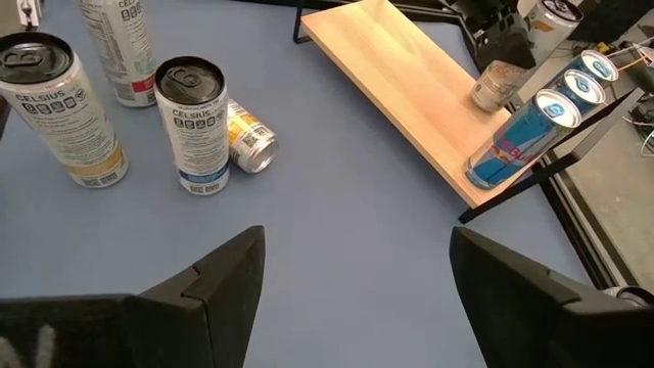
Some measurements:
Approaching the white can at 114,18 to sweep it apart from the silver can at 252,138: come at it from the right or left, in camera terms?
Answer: Right.
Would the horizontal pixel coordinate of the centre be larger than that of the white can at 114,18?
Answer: Yes.
